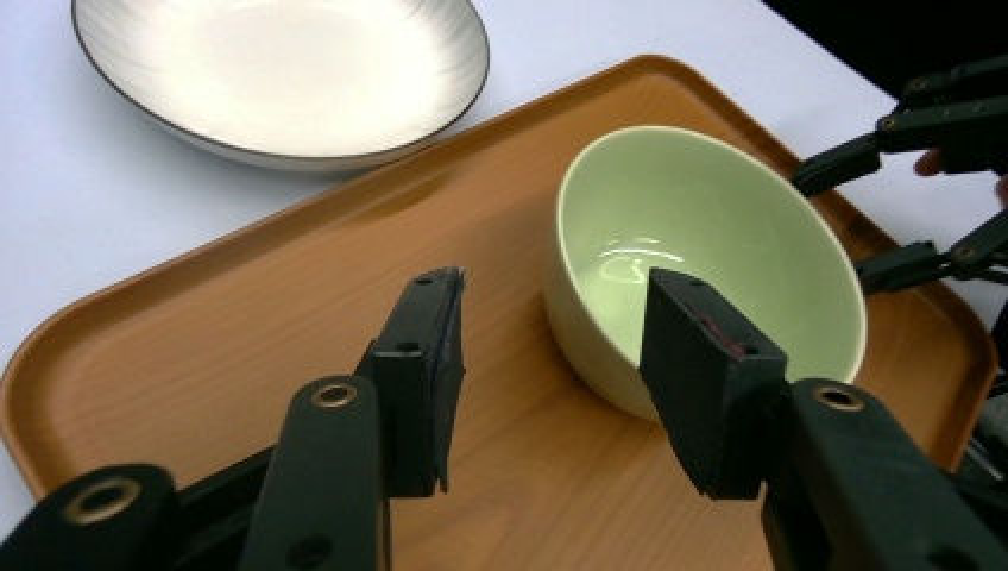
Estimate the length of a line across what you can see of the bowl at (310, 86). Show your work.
Physical size ≈ 15.7 cm
Edge pixels: (115, 85), (481, 85)
Size in the image = 481 − 115 = 366 px
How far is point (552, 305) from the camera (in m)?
0.186
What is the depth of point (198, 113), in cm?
23.0
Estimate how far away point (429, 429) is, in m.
0.075
